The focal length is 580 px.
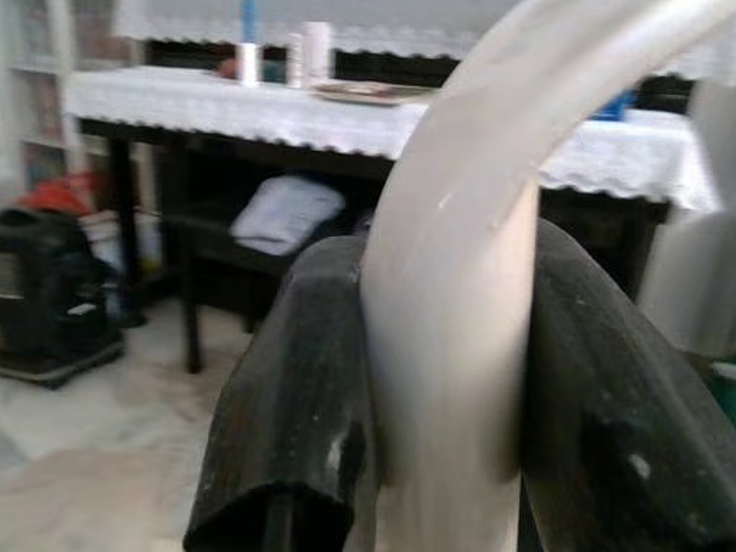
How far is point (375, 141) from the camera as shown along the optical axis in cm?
109.8

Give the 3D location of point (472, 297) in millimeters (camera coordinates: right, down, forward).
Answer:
(12, 2, 65)

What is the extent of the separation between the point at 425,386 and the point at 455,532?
0.021 meters

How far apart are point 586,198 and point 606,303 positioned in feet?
3.287

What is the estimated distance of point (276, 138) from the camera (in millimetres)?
1179

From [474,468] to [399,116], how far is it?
3.453 feet

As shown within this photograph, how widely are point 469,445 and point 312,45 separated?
129.1cm

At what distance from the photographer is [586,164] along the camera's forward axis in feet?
3.213

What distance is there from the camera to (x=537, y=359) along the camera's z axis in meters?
0.066

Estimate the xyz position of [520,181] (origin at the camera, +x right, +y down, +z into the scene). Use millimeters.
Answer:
(17, -11, 64)

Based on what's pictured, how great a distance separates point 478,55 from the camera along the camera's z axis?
2.34 inches

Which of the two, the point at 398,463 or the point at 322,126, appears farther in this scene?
the point at 322,126

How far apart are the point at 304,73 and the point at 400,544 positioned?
4.233 feet

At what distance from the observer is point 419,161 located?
6.5 cm

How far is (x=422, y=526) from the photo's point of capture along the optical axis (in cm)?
7.4

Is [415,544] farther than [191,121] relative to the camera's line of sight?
No

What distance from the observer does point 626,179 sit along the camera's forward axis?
96.4 cm

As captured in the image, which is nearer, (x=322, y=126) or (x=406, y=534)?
(x=406, y=534)

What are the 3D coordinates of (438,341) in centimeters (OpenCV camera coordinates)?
(0.8, 0.8, 6.7)

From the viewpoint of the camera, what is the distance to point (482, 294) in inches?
2.57
